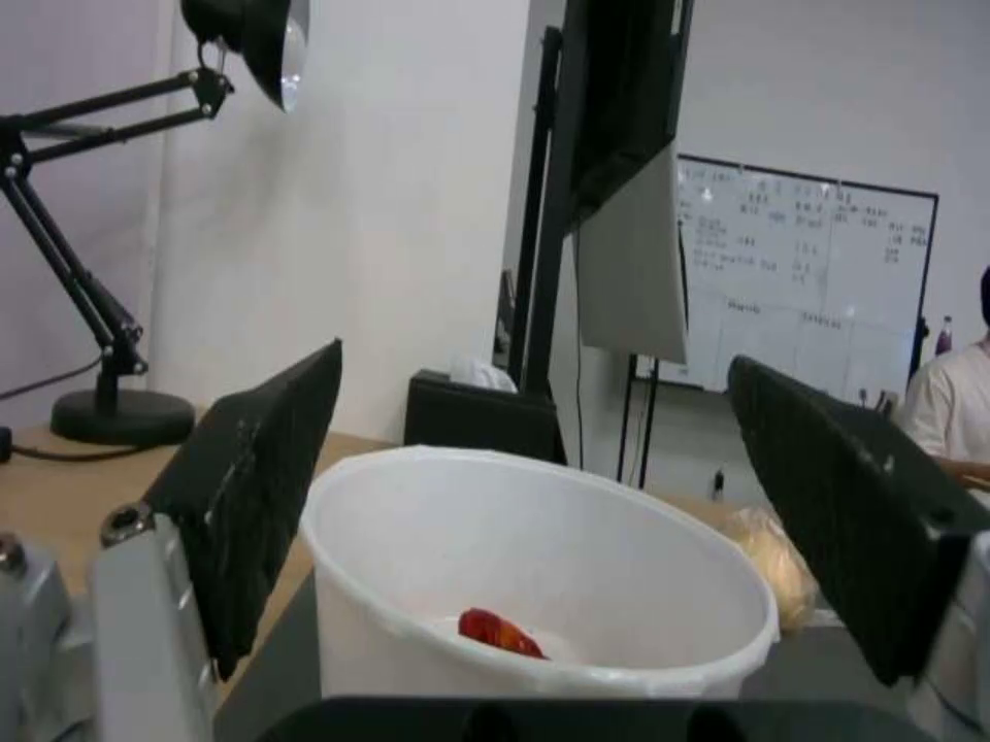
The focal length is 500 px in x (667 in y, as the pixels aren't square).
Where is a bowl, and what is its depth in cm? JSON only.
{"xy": [536, 578], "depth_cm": 34.8}
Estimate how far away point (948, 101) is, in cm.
275.1
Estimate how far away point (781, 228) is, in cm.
273.8
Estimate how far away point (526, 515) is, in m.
0.36
